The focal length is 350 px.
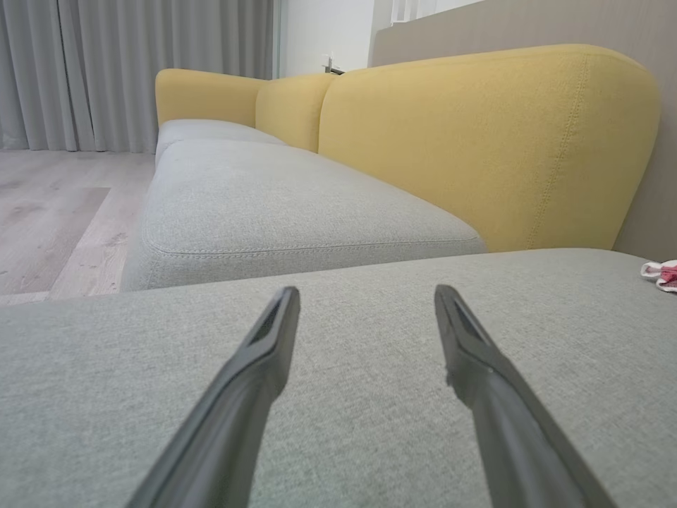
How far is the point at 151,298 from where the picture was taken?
0.754 ft

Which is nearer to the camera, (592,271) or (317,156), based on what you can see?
(592,271)

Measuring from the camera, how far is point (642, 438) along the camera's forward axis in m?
0.128

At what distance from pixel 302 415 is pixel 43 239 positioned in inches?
57.60

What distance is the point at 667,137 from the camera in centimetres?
63.5

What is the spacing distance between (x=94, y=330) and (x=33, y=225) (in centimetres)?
151.7

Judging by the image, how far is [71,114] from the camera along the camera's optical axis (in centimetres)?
279.9

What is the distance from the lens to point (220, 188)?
58.8 cm

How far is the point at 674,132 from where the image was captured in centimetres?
62.3

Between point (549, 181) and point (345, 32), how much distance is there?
1693 millimetres

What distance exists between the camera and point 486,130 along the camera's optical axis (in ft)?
2.199

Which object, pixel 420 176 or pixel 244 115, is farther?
pixel 244 115

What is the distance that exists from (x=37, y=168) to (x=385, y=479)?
9.195 ft

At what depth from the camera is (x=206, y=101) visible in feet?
7.876

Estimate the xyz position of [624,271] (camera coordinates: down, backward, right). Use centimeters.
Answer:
(1.9, -35.0, 31.4)

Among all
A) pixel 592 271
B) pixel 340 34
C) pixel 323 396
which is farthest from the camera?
pixel 340 34

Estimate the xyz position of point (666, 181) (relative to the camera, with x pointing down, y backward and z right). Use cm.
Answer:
(-14.9, -63.8, 66.5)

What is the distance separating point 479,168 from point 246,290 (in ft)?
1.963

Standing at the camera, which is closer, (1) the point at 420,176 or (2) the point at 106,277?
(1) the point at 420,176

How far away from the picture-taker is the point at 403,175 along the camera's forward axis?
3.023 feet

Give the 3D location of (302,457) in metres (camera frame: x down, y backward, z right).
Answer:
(0.070, -0.116, -0.012)

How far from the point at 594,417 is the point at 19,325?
0.289 meters

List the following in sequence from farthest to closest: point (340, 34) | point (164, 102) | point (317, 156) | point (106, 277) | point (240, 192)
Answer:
1. point (164, 102)
2. point (340, 34)
3. point (317, 156)
4. point (106, 277)
5. point (240, 192)
